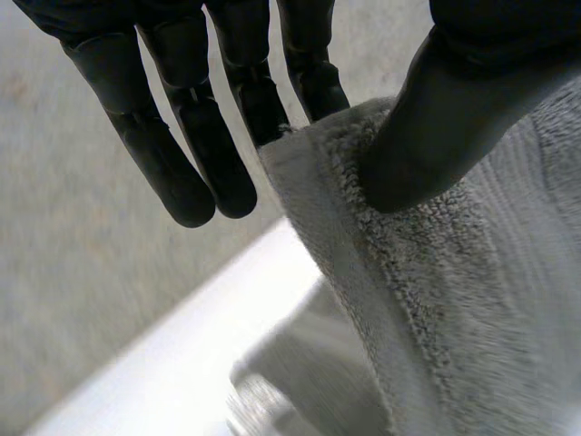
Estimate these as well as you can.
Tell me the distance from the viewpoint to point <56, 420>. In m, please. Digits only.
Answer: 0.497
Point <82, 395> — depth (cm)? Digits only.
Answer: 51.8
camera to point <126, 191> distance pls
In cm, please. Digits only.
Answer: 58.0
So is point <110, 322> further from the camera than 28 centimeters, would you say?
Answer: Yes
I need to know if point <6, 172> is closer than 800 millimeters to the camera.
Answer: Yes
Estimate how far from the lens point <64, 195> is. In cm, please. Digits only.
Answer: 53.7
